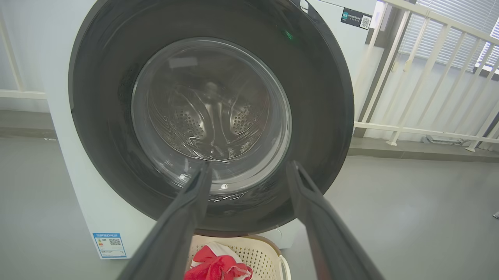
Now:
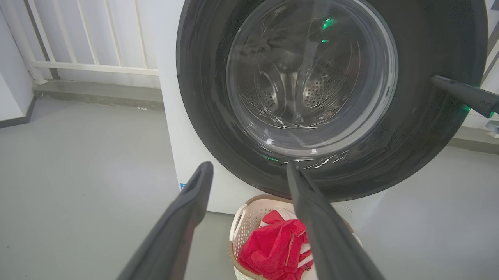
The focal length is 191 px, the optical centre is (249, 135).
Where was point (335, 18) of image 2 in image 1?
[241, 57]
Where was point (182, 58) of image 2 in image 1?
[75, 95]
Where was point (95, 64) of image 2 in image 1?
out of view
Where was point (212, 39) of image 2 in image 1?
[112, 75]
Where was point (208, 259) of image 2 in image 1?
out of view
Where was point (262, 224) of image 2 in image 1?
[193, 264]
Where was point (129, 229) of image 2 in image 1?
out of view
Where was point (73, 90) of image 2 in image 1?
out of view
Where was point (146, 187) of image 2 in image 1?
[51, 240]
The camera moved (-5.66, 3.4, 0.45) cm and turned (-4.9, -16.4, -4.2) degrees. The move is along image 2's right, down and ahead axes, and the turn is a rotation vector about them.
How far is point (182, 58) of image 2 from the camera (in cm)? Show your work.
Same point in image 1: (75, 95)
Lens distortion: too large to triangulate
Estimated depth ≈ 35.0 cm
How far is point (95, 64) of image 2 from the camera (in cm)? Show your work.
Same point in image 1: out of view, so can't triangulate
Estimated depth ≈ 111.0 cm
